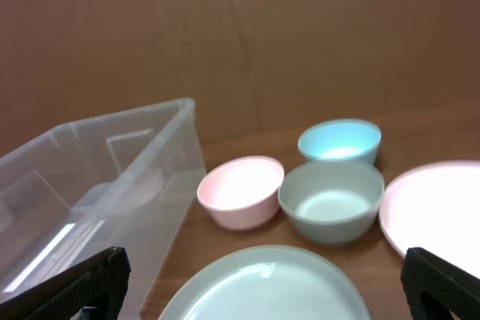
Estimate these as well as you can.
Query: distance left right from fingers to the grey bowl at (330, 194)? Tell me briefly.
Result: Roughly 0.090m to the right for the grey bowl at (330, 194).
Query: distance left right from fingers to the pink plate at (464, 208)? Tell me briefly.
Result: Roughly 0.222m to the right for the pink plate at (464, 208).
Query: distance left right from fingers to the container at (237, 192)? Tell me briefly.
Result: Roughly 0.038m to the left for the container at (237, 192).
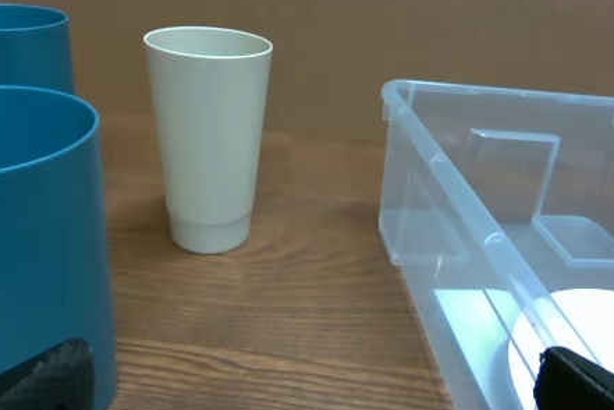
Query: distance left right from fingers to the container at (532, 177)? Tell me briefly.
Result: Roughly 0.210m to the right for the container at (532, 177).
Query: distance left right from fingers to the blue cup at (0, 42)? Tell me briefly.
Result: Roughly 0.206m to the left for the blue cup at (0, 42).
